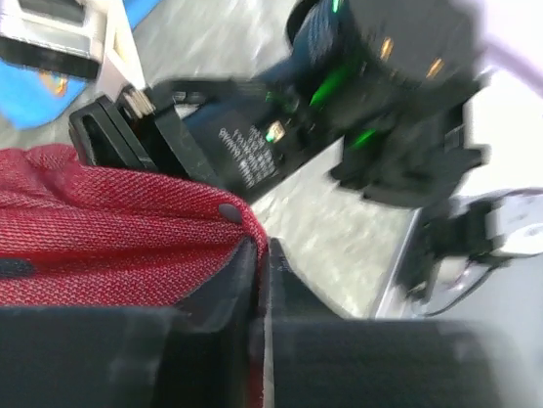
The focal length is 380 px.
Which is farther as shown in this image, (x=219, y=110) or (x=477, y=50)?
(x=219, y=110)

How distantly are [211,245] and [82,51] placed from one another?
0.10 metres

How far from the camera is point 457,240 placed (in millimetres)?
523

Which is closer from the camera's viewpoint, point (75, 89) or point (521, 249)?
point (75, 89)

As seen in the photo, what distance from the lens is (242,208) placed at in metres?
0.14

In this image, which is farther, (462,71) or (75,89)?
(75,89)

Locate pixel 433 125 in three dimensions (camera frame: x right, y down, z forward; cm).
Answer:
(9.0, -4.3, 20.9)

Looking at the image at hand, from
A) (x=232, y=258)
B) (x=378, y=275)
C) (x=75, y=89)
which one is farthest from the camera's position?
(x=378, y=275)

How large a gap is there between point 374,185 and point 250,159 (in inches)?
3.18

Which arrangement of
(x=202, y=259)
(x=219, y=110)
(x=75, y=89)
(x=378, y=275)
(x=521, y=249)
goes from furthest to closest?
(x=378, y=275) → (x=521, y=249) → (x=75, y=89) → (x=219, y=110) → (x=202, y=259)

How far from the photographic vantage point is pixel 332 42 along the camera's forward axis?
0.14 m

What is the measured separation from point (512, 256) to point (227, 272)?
47.6 centimetres

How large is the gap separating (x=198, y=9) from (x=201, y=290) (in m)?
0.41

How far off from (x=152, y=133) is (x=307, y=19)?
0.08 meters

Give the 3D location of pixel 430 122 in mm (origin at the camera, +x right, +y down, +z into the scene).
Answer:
(87, -45, 207)

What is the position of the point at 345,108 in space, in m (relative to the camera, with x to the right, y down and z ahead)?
(0.031, -0.041, 0.161)

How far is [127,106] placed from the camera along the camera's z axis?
0.483 feet

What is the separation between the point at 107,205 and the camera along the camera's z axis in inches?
5.61

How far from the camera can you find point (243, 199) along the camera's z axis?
0.18 metres

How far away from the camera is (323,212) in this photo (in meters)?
0.48

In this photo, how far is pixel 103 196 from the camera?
0.14 metres

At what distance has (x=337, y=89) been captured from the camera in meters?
0.15

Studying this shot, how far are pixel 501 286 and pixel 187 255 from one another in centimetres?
71.9
